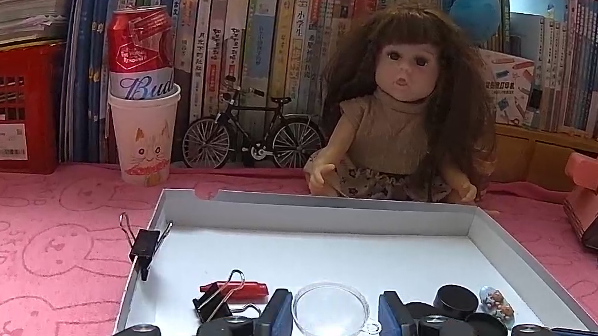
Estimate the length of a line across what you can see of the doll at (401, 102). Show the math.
Real size: about 17.8 cm
Edges: (326, 99), (489, 106)
Size in the image = sqrt((489 - 326)^2 + (106 - 99)^2) = 163 px
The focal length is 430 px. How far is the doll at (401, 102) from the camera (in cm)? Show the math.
Depth = focal length * real size / size in the image = 430 * 17.8 / 163 = 47.0 cm
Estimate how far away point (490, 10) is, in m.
0.494
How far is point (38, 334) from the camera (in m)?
0.205
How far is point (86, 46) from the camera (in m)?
0.392
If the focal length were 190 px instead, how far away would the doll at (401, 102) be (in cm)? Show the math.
Depth = focal length * real size / size in the image = 190 * 17.8 / 163 = 20.7 cm
